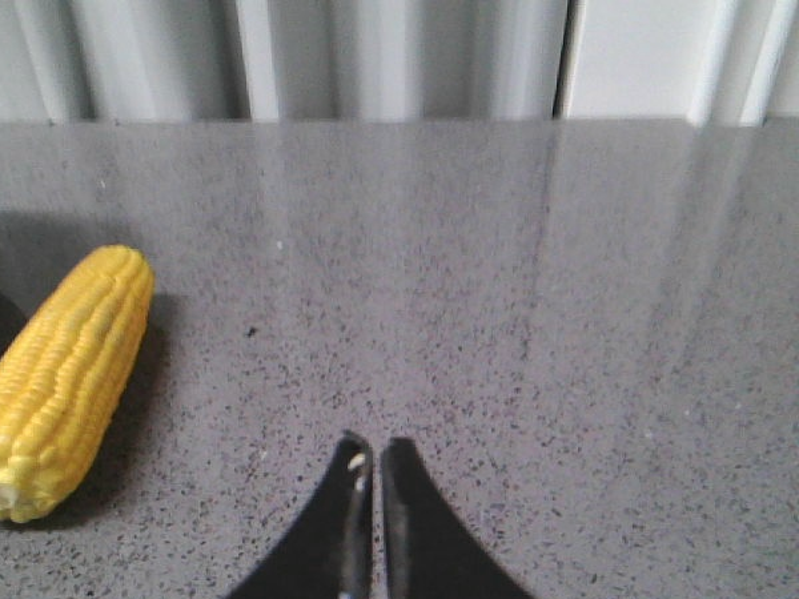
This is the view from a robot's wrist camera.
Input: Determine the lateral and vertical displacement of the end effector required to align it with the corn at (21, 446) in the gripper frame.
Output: 12.5 centimeters left / 5.7 centimeters down.
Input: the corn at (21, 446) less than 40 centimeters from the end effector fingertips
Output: Yes.
